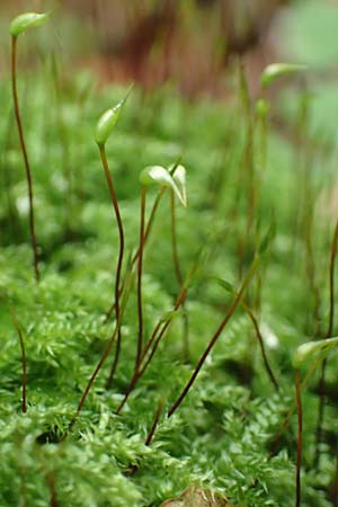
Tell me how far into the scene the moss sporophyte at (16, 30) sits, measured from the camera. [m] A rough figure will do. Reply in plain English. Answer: Close to 0.07 metres.
